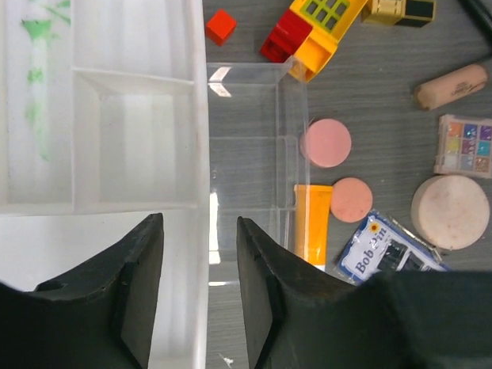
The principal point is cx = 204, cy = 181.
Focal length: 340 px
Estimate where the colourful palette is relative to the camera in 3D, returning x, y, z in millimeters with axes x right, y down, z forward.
(316, -55, 404)
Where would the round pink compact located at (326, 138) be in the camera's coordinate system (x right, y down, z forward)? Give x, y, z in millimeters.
(138, -48, 386)
